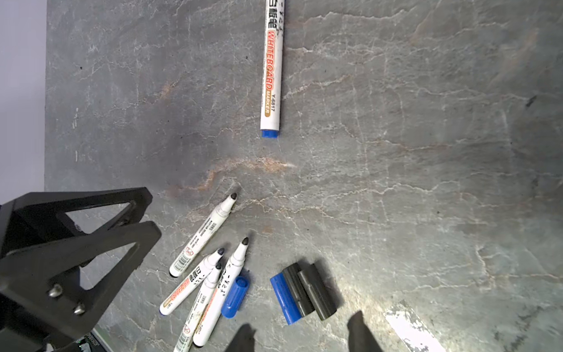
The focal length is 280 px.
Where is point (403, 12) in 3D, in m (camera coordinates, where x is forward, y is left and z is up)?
(0.160, -0.072, 0.090)

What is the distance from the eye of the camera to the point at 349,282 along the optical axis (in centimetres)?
18.6

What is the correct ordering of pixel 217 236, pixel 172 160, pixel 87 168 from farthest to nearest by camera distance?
pixel 87 168 → pixel 172 160 → pixel 217 236

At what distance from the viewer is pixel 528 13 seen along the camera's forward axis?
0.12m

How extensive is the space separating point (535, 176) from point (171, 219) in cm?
31.1

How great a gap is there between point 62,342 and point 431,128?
0.27 meters

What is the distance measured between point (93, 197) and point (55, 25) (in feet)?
1.53

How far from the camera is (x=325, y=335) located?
19.9 cm

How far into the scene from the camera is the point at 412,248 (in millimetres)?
160

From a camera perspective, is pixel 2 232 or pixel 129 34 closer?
pixel 2 232

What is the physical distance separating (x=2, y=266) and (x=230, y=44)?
0.682ft

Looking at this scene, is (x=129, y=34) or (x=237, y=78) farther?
(x=129, y=34)

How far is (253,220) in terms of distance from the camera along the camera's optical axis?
0.791 ft

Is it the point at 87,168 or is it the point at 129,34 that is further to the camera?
the point at 87,168

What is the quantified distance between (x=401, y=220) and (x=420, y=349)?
0.07 metres

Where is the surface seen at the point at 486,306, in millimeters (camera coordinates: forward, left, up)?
(138, -108, -64)

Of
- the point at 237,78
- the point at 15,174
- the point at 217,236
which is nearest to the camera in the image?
the point at 237,78

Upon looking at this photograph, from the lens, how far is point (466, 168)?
14.2cm

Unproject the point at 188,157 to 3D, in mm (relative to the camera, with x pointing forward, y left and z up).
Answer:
(295, 93, 17)

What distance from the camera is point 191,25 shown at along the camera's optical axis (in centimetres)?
28.5

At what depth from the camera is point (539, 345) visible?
0.12 m

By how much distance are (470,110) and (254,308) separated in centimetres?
21.3

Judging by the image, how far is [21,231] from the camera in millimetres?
206
